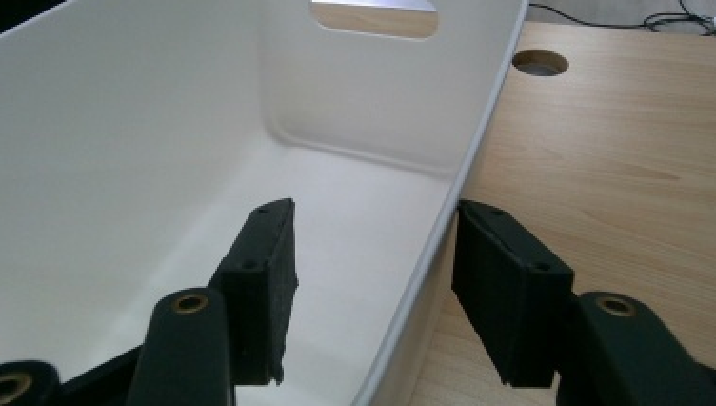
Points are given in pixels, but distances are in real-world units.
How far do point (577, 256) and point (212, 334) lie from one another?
9.48 inches

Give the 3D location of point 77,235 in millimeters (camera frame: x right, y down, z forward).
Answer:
(-144, 17, 204)

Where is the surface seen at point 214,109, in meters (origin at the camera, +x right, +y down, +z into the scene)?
(-0.096, -0.062, 0.272)

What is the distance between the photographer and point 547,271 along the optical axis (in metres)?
0.073

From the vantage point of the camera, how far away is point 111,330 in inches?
8.54

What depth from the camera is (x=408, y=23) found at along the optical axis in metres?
0.468

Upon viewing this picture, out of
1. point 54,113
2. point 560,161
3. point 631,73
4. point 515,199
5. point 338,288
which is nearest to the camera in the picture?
point 54,113

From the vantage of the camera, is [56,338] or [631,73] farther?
[631,73]

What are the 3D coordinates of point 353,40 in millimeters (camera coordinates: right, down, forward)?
(-3, -106, 272)

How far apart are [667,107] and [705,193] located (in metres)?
0.097

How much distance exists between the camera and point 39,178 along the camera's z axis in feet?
0.601

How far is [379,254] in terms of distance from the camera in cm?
25.2

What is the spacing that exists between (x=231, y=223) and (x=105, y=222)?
0.075m

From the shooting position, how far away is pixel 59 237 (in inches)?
7.73

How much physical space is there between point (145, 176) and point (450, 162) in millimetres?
195

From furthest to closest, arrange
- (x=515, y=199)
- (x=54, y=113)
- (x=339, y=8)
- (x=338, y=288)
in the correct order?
1. (x=339, y=8)
2. (x=515, y=199)
3. (x=338, y=288)
4. (x=54, y=113)

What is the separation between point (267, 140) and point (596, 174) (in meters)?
0.239

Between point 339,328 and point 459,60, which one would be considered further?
point 459,60

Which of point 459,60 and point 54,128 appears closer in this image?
point 54,128

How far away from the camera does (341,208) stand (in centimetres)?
27.7

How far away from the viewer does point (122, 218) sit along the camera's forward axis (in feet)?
0.739

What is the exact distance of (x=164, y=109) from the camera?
238 mm

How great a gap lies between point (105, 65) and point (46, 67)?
0.093 ft
